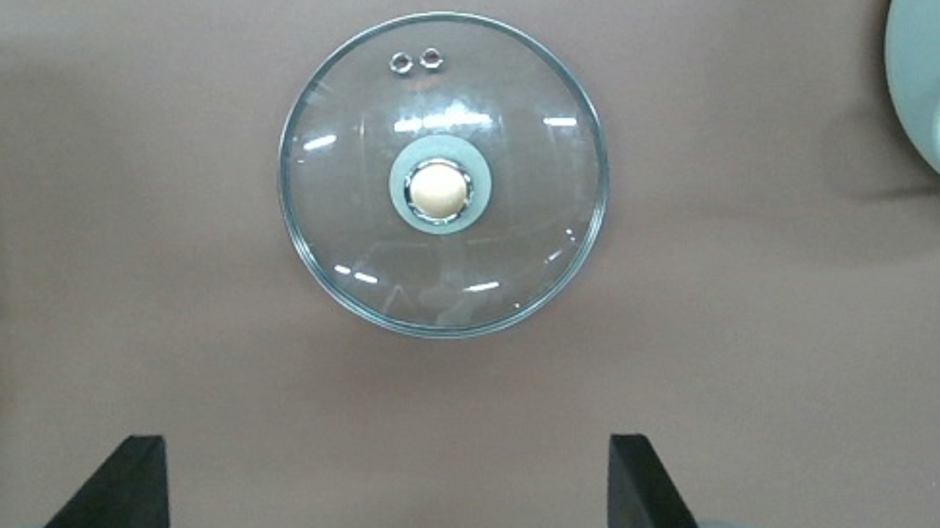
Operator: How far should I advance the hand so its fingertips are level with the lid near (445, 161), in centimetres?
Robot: Approx. 33.8cm
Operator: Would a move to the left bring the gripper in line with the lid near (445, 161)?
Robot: No
